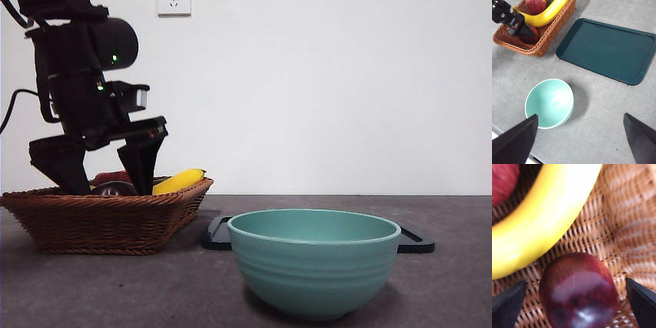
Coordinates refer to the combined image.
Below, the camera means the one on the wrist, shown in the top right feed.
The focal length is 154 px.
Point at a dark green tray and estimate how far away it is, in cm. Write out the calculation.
Pixel: (609, 49)
Edge pixels: (568, 32), (651, 63)
Size in the image = √((651 − 568)² + (63 − 32)²) = 89 px
Actual size ≈ 27.0 cm
Distance from the camera = focal length × actual size / size in the image = 154 × 27.0 / 89 = 46.7 cm
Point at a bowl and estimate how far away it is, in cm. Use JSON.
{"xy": [550, 102], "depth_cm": 40.9}
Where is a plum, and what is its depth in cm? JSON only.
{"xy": [531, 38], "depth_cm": 49.3}
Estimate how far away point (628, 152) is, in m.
0.321
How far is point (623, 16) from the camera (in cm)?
48.0
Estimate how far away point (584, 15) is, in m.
0.526
